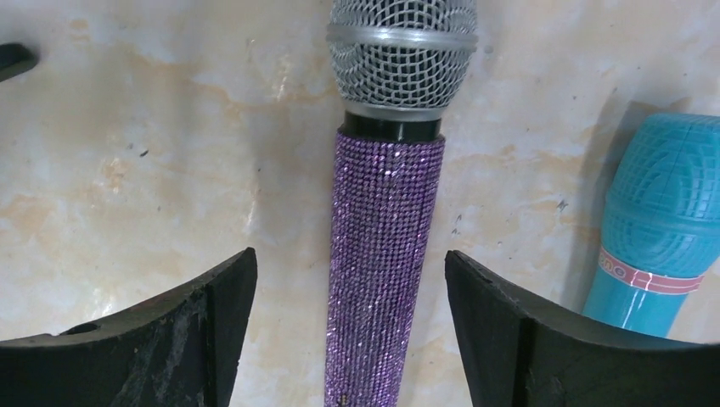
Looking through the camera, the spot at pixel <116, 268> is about 7.0 inches away.
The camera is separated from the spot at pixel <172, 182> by 6.5 inches.
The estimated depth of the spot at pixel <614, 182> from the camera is 6.3 inches.
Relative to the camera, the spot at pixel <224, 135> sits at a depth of 6.3 inches.
